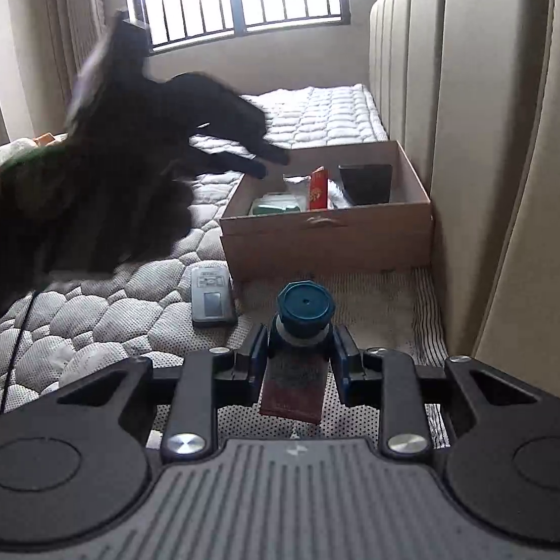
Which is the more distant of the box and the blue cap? the box
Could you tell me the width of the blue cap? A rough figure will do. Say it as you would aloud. two centimetres
